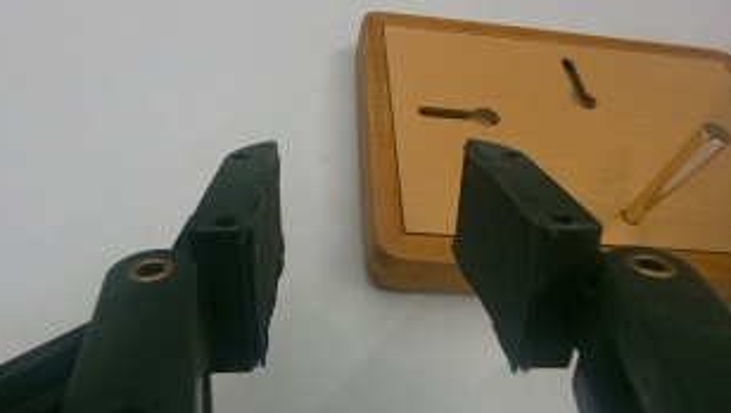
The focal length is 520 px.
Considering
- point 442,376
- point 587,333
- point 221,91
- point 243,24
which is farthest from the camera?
point 243,24

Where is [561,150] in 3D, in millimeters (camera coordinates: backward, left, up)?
(-185, -69, 20)

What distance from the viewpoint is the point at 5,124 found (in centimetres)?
17.4

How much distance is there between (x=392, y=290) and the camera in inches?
6.39

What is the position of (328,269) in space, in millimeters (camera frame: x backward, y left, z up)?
(-163, 12, -20)

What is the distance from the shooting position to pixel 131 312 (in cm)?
6.5

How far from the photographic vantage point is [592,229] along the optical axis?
76 mm

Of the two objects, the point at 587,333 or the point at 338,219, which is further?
the point at 338,219

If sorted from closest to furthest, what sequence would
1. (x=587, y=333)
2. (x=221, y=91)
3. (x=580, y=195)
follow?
(x=587, y=333), (x=580, y=195), (x=221, y=91)

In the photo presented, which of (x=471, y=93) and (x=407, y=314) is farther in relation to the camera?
(x=471, y=93)

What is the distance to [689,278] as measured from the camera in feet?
0.238

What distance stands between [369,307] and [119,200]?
0.289ft

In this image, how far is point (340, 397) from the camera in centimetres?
13.9

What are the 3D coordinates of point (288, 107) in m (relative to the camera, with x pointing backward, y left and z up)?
(-0.204, 0.031, 0.039)

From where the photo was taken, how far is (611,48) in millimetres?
231

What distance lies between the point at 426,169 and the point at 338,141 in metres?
0.044

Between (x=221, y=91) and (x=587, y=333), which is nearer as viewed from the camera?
(x=587, y=333)

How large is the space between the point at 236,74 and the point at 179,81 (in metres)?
0.023

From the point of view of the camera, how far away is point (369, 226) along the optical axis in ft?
0.530

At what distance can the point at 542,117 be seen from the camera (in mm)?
194

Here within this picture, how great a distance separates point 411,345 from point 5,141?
15.3cm

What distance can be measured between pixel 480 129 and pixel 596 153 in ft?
0.139

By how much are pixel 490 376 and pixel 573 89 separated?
4.77 inches
